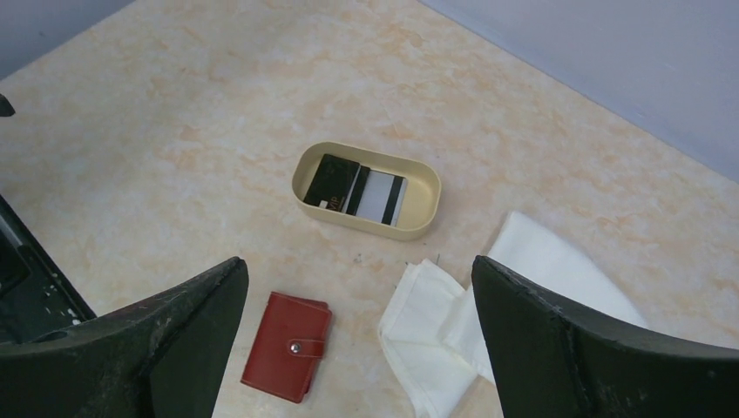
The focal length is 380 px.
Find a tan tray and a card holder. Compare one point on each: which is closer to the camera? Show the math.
Tan tray: pixel (419, 205), depth ≈ 50.9 cm
Card holder: pixel (288, 348), depth ≈ 41.8 cm
Compare the depths: 41.8 < 50.9
Closer: card holder
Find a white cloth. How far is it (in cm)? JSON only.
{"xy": [435, 374], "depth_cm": 40.8}
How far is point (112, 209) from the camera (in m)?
0.517
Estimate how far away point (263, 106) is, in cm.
58.7
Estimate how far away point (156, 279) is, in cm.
47.6
